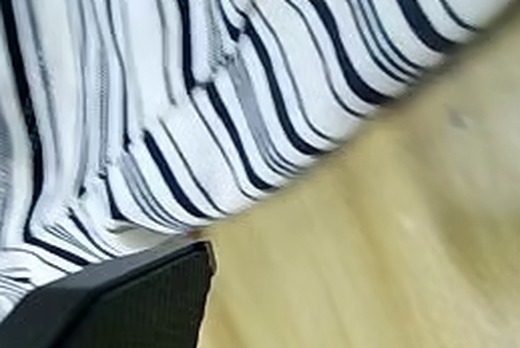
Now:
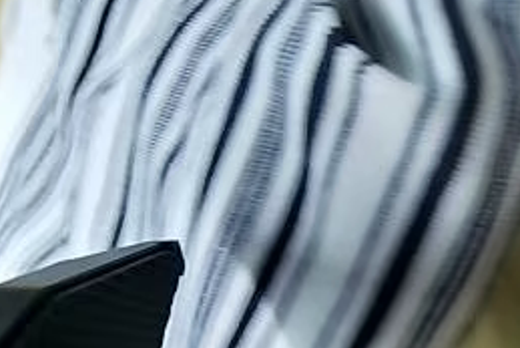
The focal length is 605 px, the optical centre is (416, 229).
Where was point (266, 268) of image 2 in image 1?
moved
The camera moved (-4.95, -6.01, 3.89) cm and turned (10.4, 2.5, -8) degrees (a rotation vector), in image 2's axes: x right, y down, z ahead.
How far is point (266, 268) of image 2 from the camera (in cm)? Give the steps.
Same point in image 1: it moved, so can't triangulate
Depth by eye ≈ 11.5 cm
